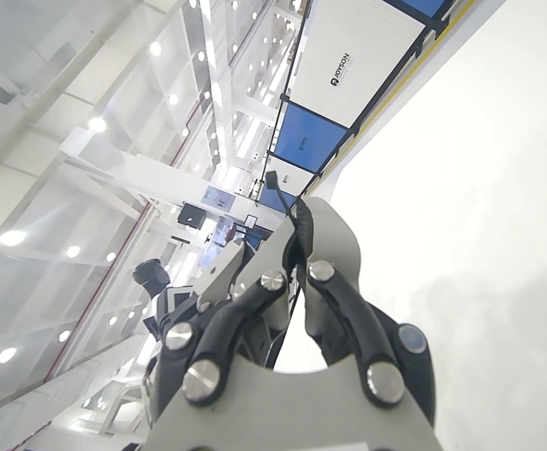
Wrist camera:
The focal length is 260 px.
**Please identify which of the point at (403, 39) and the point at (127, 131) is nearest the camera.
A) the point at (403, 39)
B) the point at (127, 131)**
A)

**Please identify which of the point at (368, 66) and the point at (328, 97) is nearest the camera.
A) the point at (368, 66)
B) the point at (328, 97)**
A)

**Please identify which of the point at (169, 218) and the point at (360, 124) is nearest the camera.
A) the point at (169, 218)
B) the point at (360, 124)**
B)

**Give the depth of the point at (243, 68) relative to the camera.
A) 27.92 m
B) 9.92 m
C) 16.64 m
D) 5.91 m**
D)

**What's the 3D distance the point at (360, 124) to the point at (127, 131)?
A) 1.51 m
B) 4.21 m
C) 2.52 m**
B)

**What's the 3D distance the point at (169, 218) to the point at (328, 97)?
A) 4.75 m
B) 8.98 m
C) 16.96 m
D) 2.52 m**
A)

